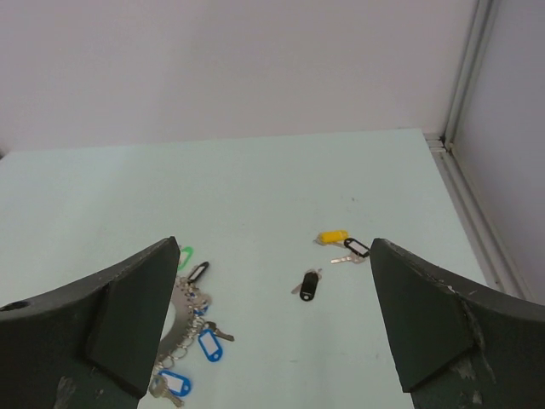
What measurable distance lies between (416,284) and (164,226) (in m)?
0.586

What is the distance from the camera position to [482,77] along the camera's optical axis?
2.016ft

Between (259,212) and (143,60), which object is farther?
(143,60)

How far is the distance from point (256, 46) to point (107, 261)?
0.496 metres

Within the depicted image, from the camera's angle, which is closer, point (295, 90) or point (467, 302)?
point (467, 302)

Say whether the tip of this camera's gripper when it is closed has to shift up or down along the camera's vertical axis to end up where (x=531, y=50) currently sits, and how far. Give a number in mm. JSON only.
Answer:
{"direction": "up", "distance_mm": 241}

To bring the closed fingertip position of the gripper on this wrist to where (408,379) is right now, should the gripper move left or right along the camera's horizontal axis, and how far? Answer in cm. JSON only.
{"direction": "right", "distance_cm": 4.5}

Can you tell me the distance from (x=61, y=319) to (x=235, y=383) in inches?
15.57

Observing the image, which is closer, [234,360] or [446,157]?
[234,360]

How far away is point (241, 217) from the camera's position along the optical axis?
62.0 centimetres

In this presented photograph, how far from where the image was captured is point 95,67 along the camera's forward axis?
2.392ft

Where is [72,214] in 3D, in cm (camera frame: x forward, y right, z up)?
(68.6, -42.3, -1.6)

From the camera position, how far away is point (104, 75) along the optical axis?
2.431 ft

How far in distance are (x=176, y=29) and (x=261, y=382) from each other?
64.4 cm

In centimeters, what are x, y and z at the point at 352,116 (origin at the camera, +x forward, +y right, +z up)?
(75.9, 17.3, 20.6)

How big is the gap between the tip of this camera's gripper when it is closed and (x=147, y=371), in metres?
0.069

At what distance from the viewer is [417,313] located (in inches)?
3.96

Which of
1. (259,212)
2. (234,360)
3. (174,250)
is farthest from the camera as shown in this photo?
(259,212)

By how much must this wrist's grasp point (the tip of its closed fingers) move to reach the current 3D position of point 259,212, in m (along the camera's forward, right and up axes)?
(0.477, -0.031, 0.006)

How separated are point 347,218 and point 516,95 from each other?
0.322 metres

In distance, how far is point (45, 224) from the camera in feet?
2.201

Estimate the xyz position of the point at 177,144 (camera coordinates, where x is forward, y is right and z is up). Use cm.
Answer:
(82.8, -24.6, 15.5)

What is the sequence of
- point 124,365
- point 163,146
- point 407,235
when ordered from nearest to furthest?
point 124,365
point 407,235
point 163,146

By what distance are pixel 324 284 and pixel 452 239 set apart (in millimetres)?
222

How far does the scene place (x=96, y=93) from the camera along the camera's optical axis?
77.5 cm

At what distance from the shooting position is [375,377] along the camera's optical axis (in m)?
0.399

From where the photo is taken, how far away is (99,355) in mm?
84
